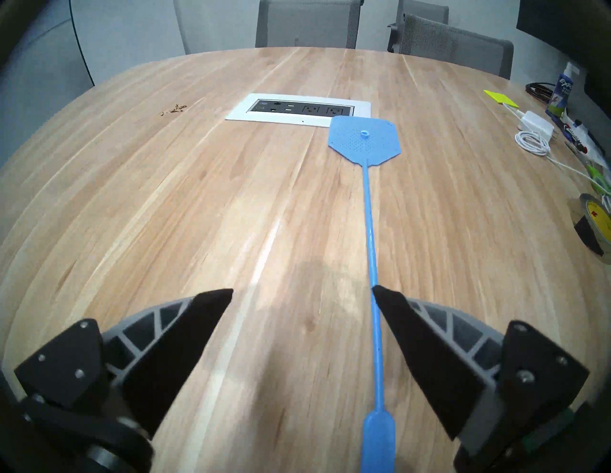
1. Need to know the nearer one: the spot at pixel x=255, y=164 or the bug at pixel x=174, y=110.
Going with the spot at pixel x=255, y=164.
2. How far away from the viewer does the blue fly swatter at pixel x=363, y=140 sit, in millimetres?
Estimated at 329 millimetres.
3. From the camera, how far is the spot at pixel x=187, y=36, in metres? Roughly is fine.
2.23 metres or so.
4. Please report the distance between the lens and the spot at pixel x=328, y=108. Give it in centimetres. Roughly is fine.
Around 40 centimetres.
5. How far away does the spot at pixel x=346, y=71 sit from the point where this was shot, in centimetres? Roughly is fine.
Estimated at 55 centimetres.
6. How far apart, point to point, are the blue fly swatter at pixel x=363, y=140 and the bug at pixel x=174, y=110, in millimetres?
Best guess: 379 millimetres.
